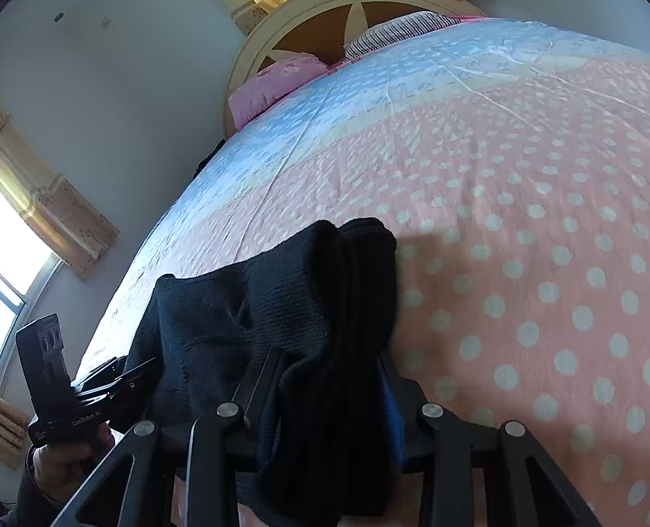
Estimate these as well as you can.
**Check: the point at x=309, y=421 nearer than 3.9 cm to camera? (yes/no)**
No

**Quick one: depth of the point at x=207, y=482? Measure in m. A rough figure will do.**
Roughly 0.04 m.

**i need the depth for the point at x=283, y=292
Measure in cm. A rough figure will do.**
The camera is 12 cm from the point at x=283, y=292.

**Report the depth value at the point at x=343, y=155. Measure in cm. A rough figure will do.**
31 cm.

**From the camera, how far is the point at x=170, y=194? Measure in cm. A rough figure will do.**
Depth: 190 cm.

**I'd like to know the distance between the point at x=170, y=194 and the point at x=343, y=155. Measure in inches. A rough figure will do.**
About 80 in.

